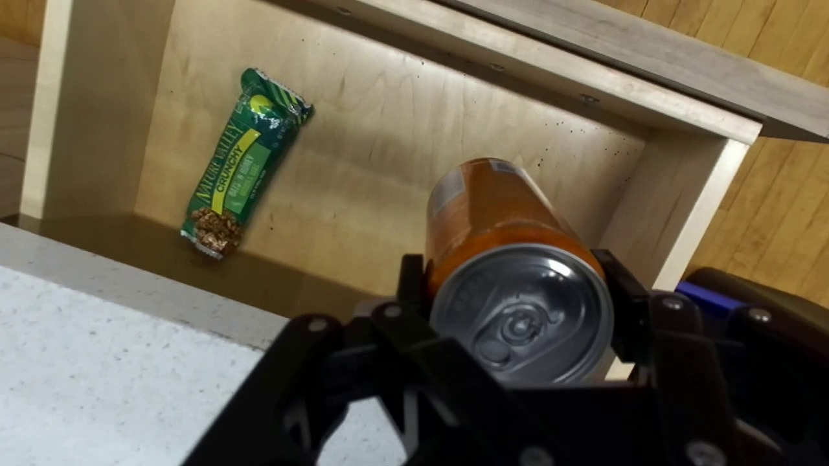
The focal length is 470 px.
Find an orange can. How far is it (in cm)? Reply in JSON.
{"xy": [506, 272], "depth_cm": 13.9}
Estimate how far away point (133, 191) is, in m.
0.352
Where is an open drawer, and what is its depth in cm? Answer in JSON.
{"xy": [362, 169], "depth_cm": 34.8}
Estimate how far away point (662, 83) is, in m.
0.234
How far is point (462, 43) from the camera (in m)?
0.253
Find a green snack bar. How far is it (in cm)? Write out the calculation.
Location: (243, 169)
Edge pixels: (193, 243), (282, 85)
Span in pixels = √((282 − 193)² + (243 − 85)²) = 181 px
True span ≈ 13.1 cm
Distance = focal length × true span / span in pixels = 470 × 13.1 / 181 = 34.0 cm
